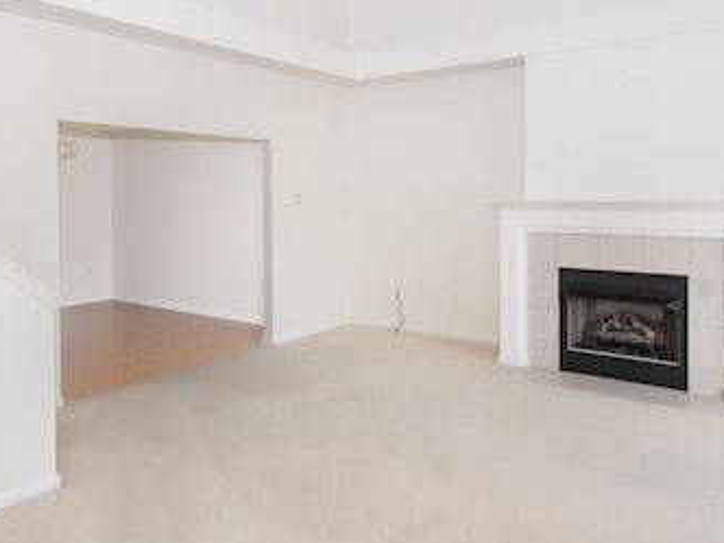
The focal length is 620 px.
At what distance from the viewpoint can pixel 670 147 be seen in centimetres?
499

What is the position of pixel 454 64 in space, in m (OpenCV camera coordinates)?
(0.91, -2.05, 5.89)

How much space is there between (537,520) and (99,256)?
7724 millimetres

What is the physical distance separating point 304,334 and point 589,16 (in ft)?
13.7

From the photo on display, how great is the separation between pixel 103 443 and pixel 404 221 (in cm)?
396

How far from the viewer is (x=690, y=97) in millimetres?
4848

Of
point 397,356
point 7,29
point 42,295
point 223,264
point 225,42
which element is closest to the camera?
point 42,295

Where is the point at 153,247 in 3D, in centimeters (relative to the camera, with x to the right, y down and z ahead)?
(-292, -37, 862)

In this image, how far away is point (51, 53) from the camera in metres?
4.29

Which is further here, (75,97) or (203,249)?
(203,249)

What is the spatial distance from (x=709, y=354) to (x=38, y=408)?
4.66m

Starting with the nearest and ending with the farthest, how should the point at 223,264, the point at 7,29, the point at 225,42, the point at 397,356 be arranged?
1. the point at 7,29
2. the point at 225,42
3. the point at 397,356
4. the point at 223,264

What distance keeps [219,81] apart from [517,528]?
438 centimetres

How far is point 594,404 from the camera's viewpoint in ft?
15.5

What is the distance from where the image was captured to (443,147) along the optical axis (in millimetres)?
6558

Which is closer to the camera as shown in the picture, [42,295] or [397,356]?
[42,295]

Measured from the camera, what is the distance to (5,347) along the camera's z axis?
321 centimetres

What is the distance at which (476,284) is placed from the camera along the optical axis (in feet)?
21.5

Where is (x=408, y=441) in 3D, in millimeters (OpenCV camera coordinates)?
(289, 1036, 4001)

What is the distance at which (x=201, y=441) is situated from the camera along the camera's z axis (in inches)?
157

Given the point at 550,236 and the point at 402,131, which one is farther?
the point at 402,131

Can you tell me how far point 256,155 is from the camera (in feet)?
24.0

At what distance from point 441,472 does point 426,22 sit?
4450mm
